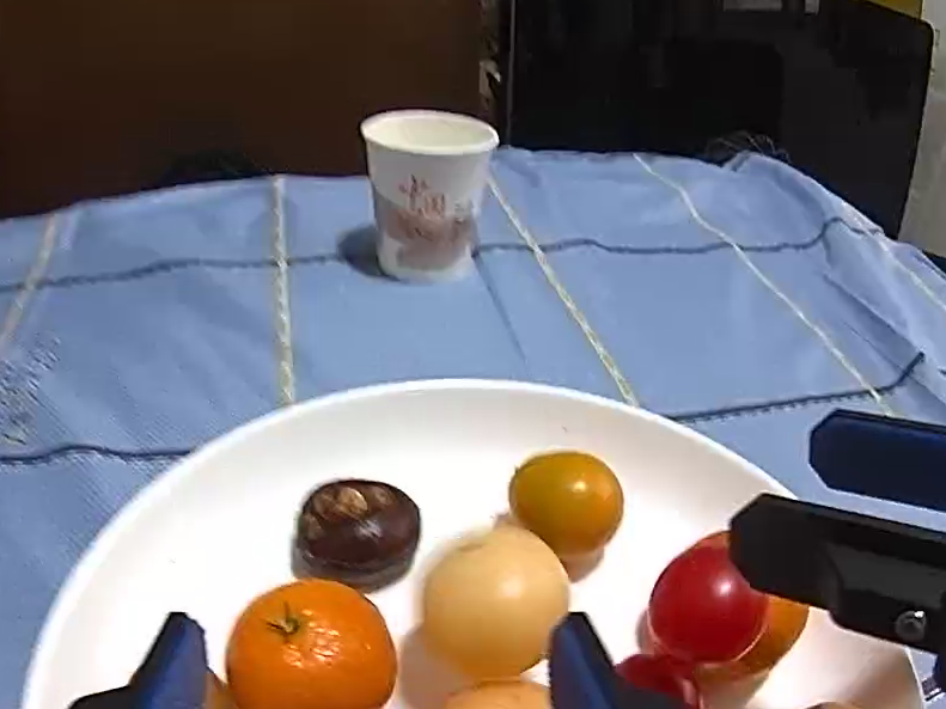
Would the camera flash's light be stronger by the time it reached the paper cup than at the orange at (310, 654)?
no
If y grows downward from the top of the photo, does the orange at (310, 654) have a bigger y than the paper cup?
yes
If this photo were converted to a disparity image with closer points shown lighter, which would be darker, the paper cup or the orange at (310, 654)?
the paper cup
